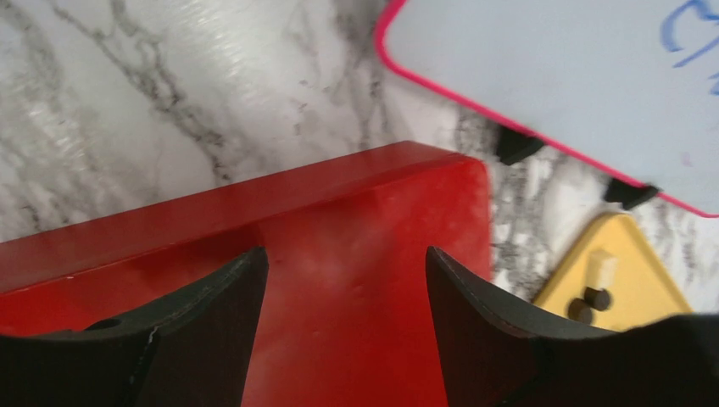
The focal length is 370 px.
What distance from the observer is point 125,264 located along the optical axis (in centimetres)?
13.4

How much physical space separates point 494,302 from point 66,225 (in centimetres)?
20.1

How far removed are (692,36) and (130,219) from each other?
29.0 centimetres

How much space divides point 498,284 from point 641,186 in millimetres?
146

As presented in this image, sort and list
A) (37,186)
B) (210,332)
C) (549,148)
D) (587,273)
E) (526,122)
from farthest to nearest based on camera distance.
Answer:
(587,273) > (549,148) > (526,122) > (37,186) > (210,332)

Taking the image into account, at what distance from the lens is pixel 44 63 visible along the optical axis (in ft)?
0.52

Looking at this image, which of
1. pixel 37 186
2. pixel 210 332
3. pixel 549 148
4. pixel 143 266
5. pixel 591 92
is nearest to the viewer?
pixel 210 332

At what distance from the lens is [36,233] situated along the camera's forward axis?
176 mm

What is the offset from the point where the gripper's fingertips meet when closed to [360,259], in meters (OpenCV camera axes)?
(0.006, 0.005, 0.025)

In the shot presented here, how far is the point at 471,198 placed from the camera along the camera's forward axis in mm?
190

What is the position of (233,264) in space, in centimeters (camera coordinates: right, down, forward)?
(-4.2, 1.8, 12.0)

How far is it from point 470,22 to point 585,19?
5.5 cm

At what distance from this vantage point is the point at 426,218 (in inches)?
7.18

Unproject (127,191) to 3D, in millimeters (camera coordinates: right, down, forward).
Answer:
(-120, -8, 186)

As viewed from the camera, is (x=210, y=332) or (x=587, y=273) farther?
(x=587, y=273)

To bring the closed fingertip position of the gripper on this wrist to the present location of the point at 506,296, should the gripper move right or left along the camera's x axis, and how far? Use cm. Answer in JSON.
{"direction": "right", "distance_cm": 4.4}

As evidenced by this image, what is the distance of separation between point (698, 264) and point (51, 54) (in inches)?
25.47

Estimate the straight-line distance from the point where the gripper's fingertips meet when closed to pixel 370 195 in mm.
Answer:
32

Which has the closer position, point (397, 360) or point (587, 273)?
point (397, 360)

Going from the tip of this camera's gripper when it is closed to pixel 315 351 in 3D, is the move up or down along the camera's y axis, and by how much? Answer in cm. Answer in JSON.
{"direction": "down", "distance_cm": 5.2}

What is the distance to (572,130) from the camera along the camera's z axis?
24.4cm

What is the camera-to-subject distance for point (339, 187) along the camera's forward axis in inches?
6.73

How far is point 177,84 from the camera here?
18.0 centimetres

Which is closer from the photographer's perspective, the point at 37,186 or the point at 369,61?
the point at 37,186

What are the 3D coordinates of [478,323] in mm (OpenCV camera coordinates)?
(26, 26, 84)

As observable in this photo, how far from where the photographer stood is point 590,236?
0.34 metres

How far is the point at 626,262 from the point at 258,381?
38.8 centimetres
